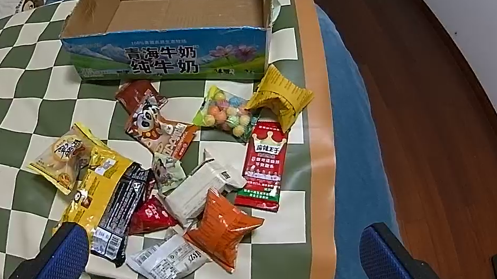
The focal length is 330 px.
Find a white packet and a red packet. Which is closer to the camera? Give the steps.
White packet: pixel (186, 202), depth ≈ 52.6 cm
Red packet: pixel (266, 147), depth ≈ 58.0 cm
Compare the depths: 52.6 < 58.0
Answer: white packet
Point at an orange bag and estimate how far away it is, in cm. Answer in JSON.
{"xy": [221, 228], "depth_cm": 48.7}
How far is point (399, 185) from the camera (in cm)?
141.8
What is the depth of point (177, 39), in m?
0.552
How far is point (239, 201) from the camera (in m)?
0.537
